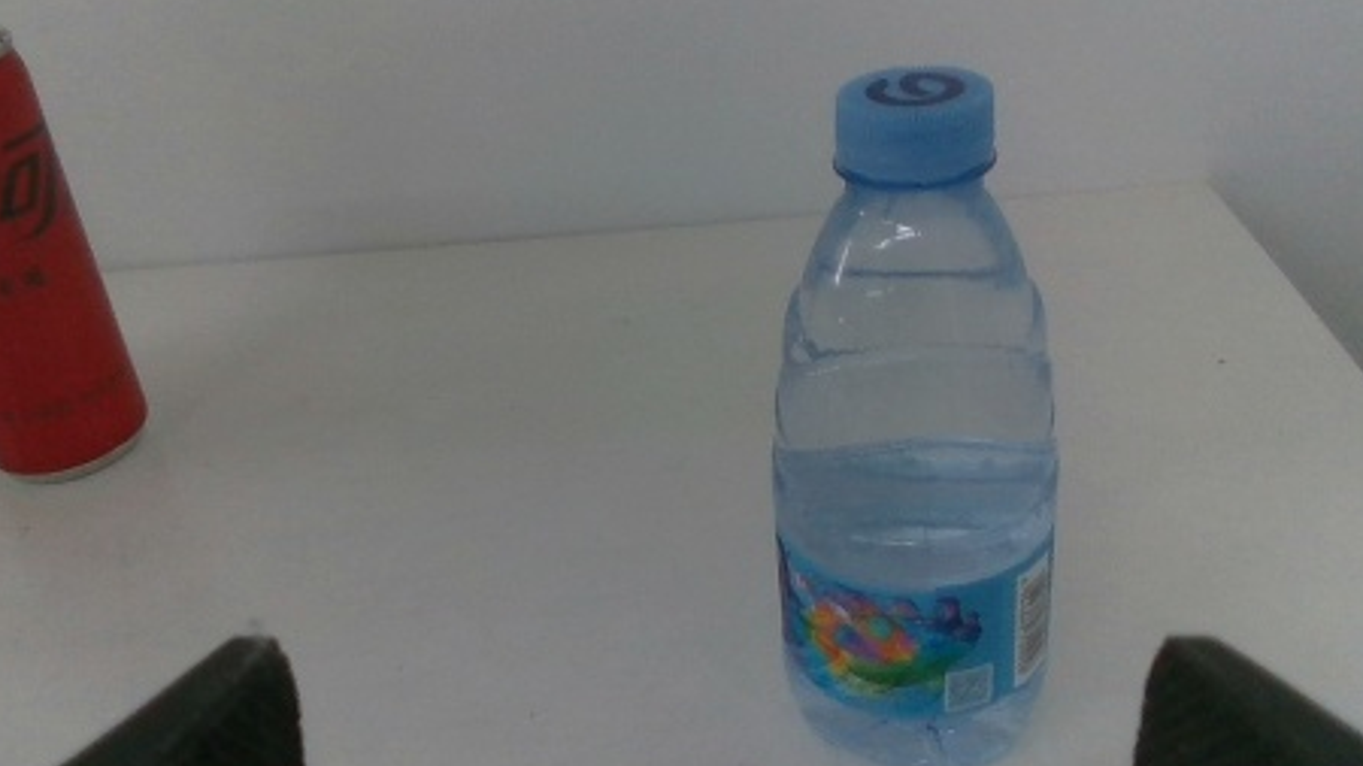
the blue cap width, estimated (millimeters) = 28
